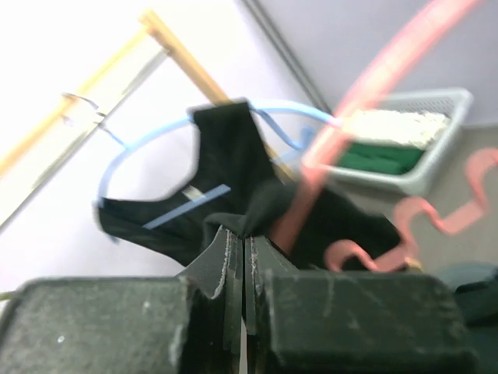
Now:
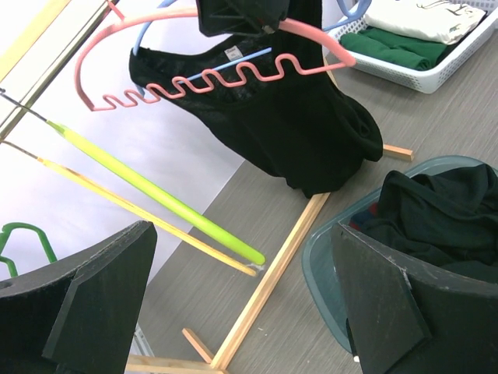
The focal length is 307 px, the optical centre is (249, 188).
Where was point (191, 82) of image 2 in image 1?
[158, 225]
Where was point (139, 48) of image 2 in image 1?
[105, 200]
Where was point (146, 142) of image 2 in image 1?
hidden
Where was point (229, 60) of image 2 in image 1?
[190, 201]
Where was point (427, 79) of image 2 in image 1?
[411, 183]
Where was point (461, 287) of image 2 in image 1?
on the gripper
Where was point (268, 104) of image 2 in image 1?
hidden
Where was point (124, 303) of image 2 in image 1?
on the gripper
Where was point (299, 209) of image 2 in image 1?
hidden
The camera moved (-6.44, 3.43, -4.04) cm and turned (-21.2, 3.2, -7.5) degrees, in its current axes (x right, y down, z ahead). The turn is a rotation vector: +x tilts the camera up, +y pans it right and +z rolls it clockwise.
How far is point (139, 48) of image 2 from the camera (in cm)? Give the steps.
In image 1: (105, 200)
Lens distortion: small
Corrected for the turn = (105, 200) rotated by (21.2, -3.2, 7.5) degrees = (80, 59)
Disparity in x = 80 − 139 = -59 px
Pixels from centre = 80 − 249 = -169 px
Depth = (focal length × move right − pixels from centre × move ahead) ÷ disparity = (307 × (-6.44) − (-169) × (-4.04)) ÷ (-59) = (-1977.08 − 682.76) ÷ (-59) = -2659.84 ÷ (-59) = 45.1 cm
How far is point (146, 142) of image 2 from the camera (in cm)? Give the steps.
In image 1: hidden, so can't triangulate
Depth ≈ 72.0 cm
